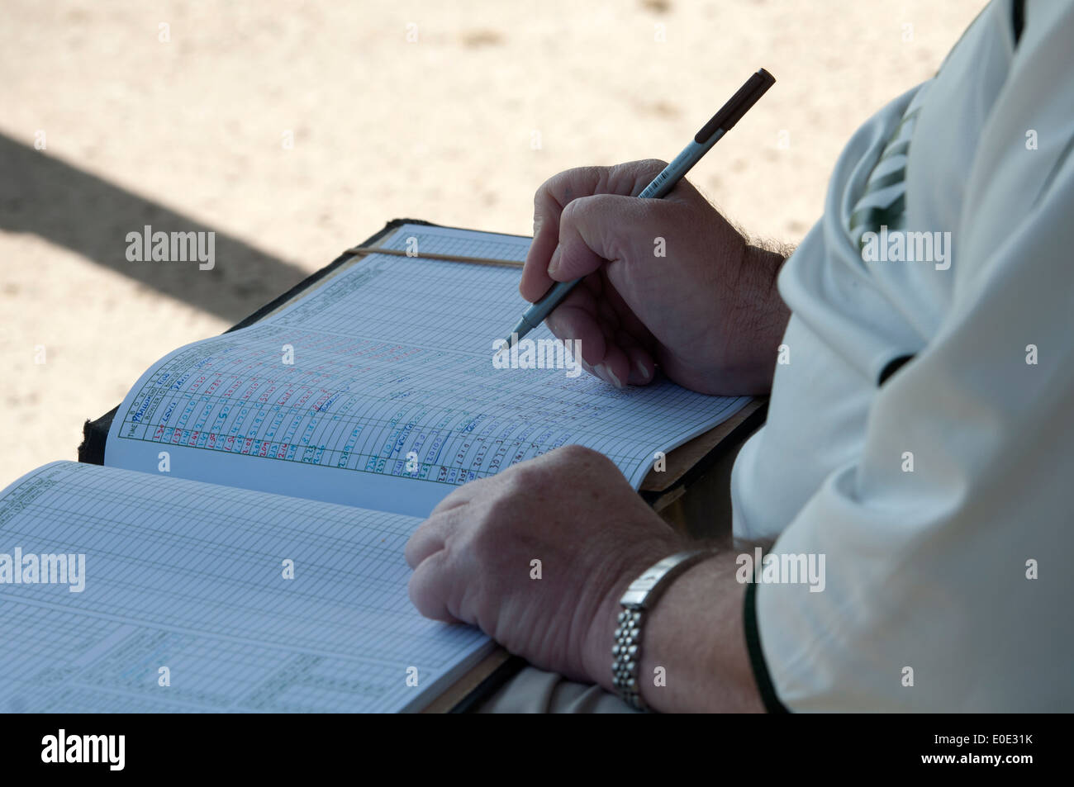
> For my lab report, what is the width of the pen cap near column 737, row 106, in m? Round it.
0.01 m
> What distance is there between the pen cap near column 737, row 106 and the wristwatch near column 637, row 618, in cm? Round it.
35 cm
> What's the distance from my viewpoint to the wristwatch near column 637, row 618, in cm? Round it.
77 cm
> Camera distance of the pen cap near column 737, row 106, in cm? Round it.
101 cm
